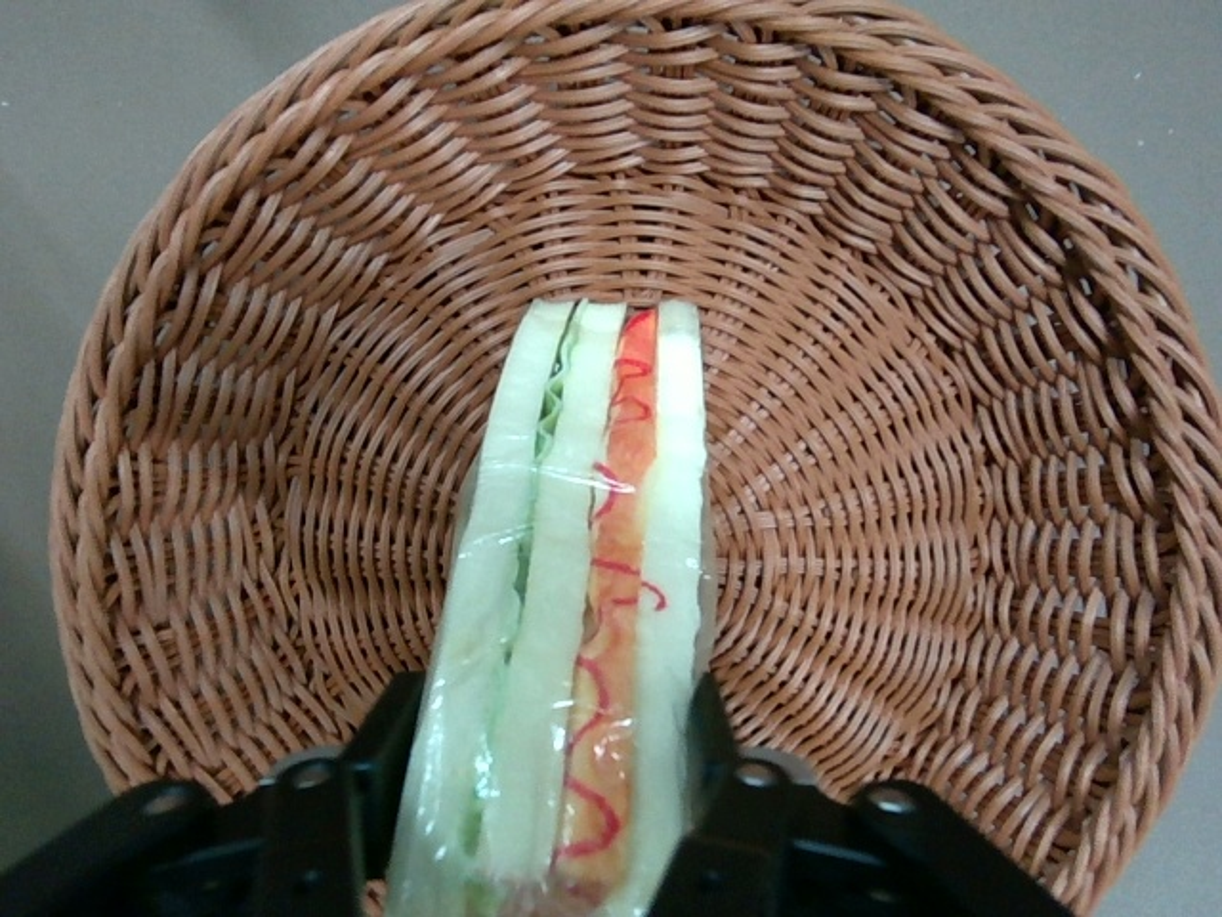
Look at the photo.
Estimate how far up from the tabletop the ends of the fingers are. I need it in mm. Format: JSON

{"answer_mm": 76}

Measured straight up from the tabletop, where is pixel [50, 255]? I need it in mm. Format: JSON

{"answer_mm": 0}

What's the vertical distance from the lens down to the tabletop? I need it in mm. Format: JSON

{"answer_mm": 231}

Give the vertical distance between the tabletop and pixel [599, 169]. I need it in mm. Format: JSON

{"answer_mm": 15}

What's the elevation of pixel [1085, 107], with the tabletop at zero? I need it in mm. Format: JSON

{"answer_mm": 0}

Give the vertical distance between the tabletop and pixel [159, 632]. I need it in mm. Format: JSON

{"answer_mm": 40}

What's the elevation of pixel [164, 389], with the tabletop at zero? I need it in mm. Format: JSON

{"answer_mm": 43}

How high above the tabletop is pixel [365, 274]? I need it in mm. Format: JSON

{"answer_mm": 15}

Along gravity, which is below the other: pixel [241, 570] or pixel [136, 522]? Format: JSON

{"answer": "pixel [241, 570]"}

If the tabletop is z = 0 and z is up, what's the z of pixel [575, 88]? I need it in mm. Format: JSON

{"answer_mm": 35}

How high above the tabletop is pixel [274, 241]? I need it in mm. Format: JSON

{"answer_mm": 39}

